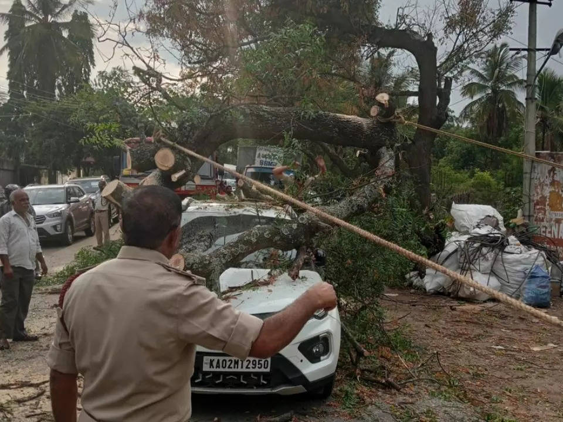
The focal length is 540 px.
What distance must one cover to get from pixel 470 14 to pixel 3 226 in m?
9.45

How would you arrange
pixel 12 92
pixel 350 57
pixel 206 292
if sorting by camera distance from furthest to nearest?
pixel 12 92 → pixel 350 57 → pixel 206 292

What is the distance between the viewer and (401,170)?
297 inches

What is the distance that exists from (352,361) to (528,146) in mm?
10300

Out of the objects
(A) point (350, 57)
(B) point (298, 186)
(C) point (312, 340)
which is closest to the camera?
(C) point (312, 340)

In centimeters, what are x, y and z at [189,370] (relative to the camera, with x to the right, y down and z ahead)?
(-34, 58, 200)

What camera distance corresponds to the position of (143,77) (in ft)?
22.4

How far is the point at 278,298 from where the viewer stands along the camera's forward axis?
4.80 m

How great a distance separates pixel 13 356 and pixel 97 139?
278 centimetres

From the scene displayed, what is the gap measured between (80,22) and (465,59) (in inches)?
1225

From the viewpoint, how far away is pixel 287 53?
7.68 metres

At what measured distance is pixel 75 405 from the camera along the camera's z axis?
7.41 feet

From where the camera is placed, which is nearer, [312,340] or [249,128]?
[312,340]

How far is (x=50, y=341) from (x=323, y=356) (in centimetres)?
387

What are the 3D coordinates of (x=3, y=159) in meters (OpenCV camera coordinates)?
(-18.28, -3.38, 36.52)

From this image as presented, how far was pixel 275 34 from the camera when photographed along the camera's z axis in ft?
25.8

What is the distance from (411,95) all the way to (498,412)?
8237mm

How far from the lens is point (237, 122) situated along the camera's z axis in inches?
257

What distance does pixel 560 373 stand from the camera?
6.51 meters

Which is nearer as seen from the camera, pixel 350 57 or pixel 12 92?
pixel 350 57

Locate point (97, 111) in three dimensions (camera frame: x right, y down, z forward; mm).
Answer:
(-2565, -1389, 7701)

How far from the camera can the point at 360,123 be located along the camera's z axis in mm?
7386
